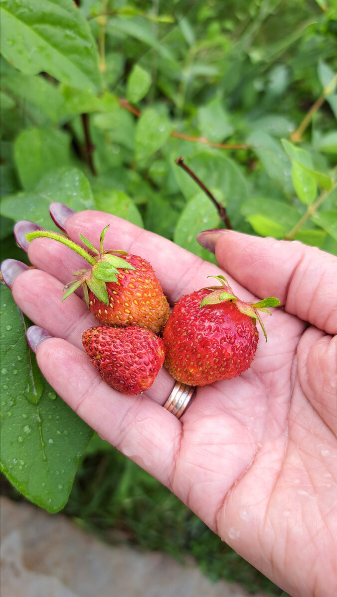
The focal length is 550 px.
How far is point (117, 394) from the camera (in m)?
0.18
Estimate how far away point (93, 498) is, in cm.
28.7
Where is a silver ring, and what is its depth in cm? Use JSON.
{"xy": [179, 399], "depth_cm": 19.5}
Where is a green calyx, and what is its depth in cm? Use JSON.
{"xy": [97, 263], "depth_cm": 17.9}
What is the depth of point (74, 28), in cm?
17.6
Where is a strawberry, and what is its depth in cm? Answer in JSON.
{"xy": [116, 285], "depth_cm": 18.1}
